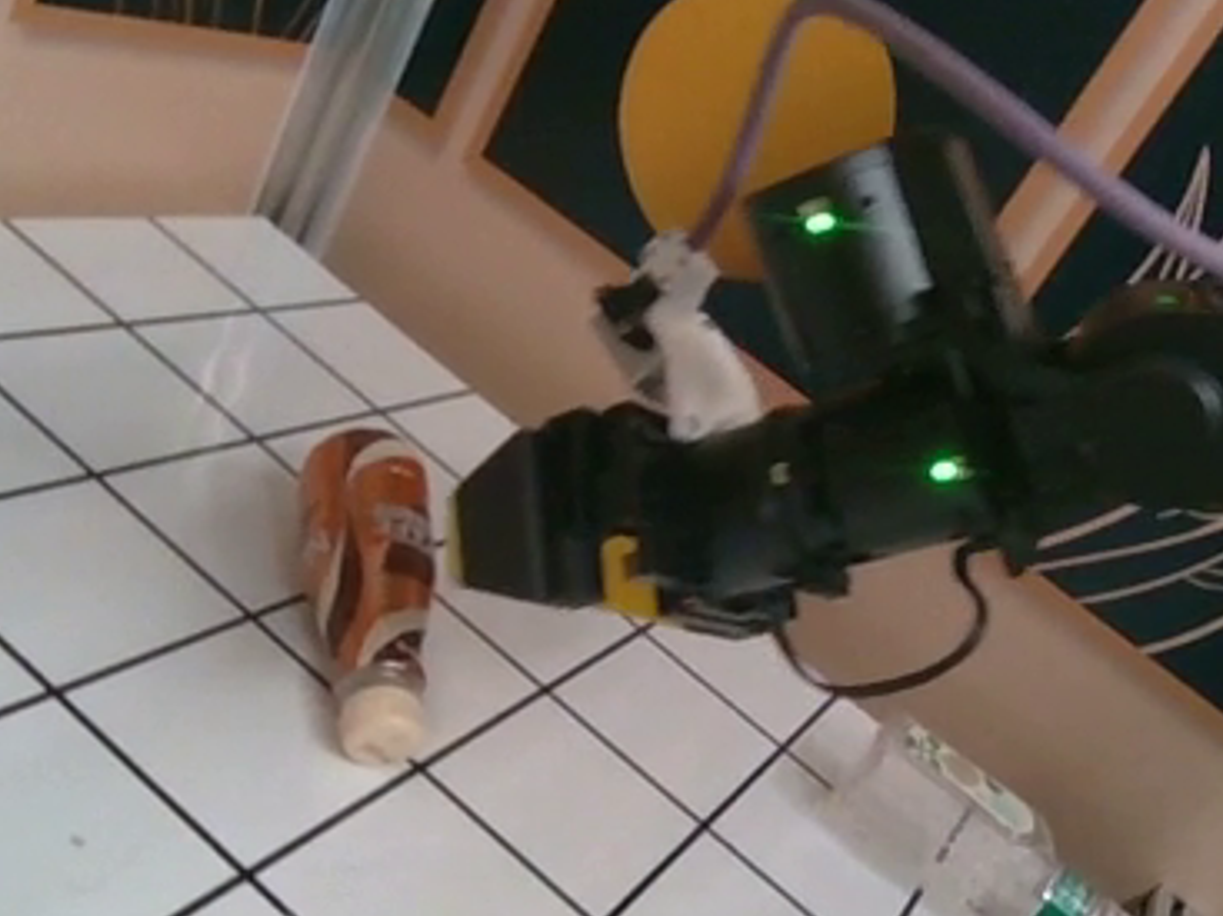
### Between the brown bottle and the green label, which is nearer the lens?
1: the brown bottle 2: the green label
1

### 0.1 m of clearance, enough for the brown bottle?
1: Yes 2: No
1

